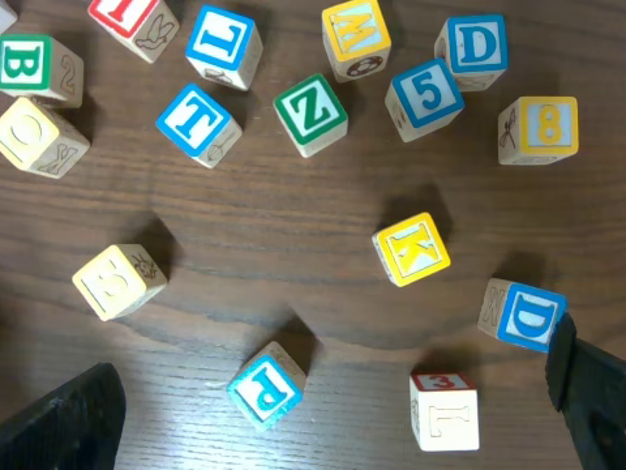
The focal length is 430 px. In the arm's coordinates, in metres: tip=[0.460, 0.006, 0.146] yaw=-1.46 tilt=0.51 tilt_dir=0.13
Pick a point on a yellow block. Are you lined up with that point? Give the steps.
Yellow block: pixel (410, 246)
Spot straight below the gripper: (328, 315)
Gap right in the picture ≈ 0.042 m
Gap up in the picture ≈ 0.040 m
Picture right, in the arm's axes = (cos(yaw), sin(yaw)) = (cos(-1.46), sin(-1.46)) = (0.111, -0.994)
Picture up, in the arm's axes = (-sin(yaw), cos(yaw)) = (0.994, 0.111)
Move = gap right * picture right + gap up * picture up = 0.042 * (0.111, -0.994) + 0.040 * (0.994, 0.111) = (0.044, -0.037) m
Target = tip + move = (0.460, 0.006) + (0.044, -0.037) = (0.504, -0.031) m
Distance to move = sqrt(0.044^2 + (-0.037)^2) = 0.057 m
Lined up (within 0.02 m)? 0.057 >= 0.02, so no
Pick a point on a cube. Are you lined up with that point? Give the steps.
Cube: pixel (119, 280)
Spot straight below the gripper: (328, 315)
Gap right in the picture ≈ -0.109 m
Gap up in the picture ≈ 0.020 m
Picture right, in the arm's axes = (cos(yaw), sin(yaw)) = (cos(-1.46), sin(-1.46)) = (0.111, -0.994)
Picture up, in the arm's axes = (-sin(yaw), cos(yaw)) = (0.994, 0.111)
Move = gap right * picture right + gap up * picture up = -0.109 * (0.111, -0.994) + 0.020 * (0.994, 0.111) = (0.008, 0.111) m
Target = tip + move = (0.460, 0.006) + (0.008, 0.111) = (0.468, 0.117) m
Distance to move = sqrt(0.008^2 + 0.111^2) = 0.111 m
Lined up (within 0.02 m)? 0.111 >= 0.02, so no
